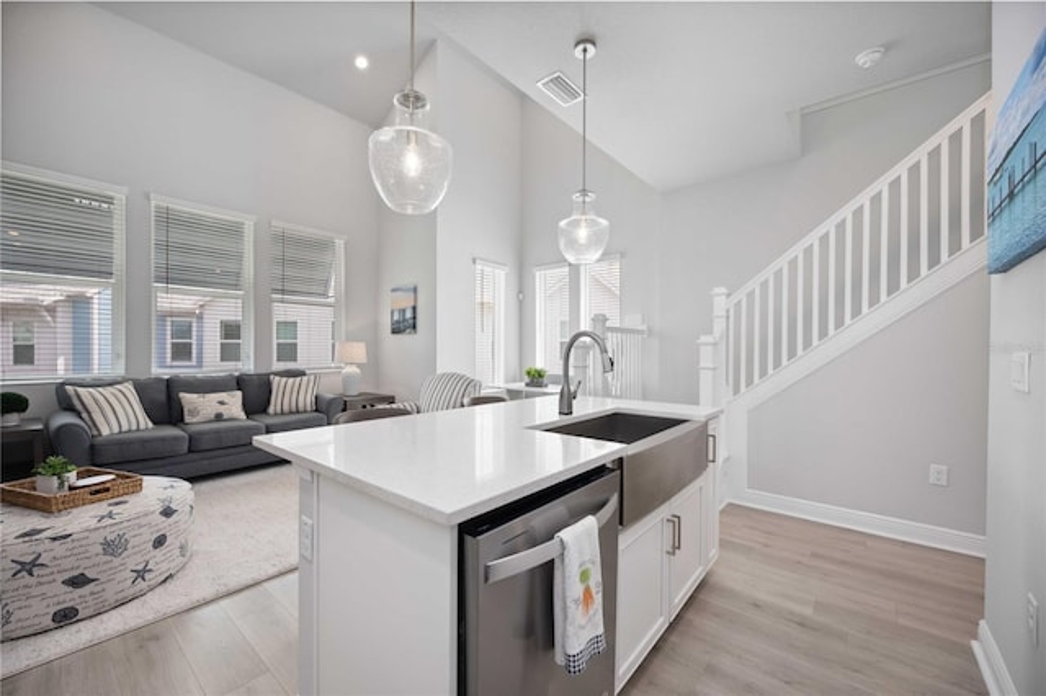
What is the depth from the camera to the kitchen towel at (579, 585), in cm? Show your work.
Edges: (574, 523), (581, 672)
Real span across the line of sight ≈ 36.8 cm
Span in the image = sqrt((581 - 574)^2 + (672 - 523)^2) = 149 px
Focal length ≈ 440 px
Depth = focal length * real span / span in the image = 440 * 36.8 / 149 = 108.7 cm
